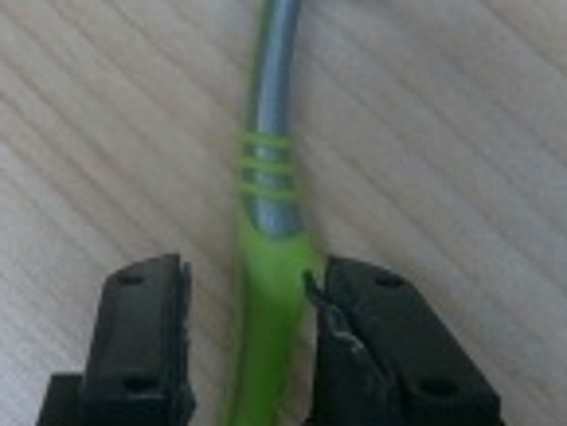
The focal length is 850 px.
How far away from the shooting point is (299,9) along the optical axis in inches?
4.87

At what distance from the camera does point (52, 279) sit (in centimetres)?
12.2

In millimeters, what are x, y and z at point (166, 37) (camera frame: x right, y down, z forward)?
(-18, -26, 126)

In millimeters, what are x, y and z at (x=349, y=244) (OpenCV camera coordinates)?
(9, 5, 128)

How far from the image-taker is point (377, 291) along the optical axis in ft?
0.304

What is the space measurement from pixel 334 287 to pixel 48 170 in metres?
0.050

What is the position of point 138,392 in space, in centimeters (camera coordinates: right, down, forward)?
(-1.3, 1.6, 7.5)

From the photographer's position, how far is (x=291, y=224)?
9.7 cm

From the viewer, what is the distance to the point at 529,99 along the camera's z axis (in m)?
0.132

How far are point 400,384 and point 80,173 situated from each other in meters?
0.065

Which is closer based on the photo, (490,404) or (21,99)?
(490,404)

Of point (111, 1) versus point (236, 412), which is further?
point (111, 1)

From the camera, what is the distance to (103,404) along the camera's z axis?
73 millimetres

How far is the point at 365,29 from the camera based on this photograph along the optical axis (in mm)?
130

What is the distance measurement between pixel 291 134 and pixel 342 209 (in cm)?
1.3

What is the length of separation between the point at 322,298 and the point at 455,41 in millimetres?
53

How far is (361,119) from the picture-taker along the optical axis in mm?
129

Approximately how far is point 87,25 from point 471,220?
0.063m

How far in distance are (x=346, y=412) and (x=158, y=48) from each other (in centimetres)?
6.4

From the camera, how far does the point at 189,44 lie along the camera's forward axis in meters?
0.126
